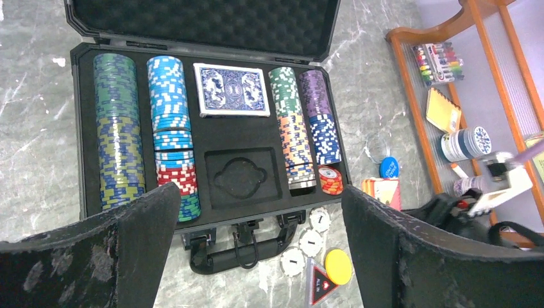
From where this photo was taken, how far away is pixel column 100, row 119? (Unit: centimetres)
It's 26.7 cm away.

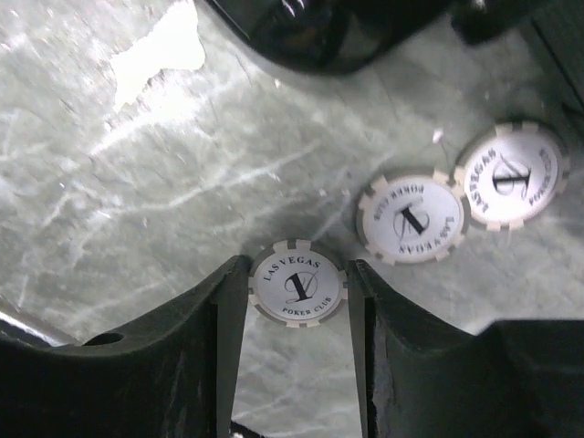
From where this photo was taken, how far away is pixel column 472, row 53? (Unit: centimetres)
It's 11.5 cm away.

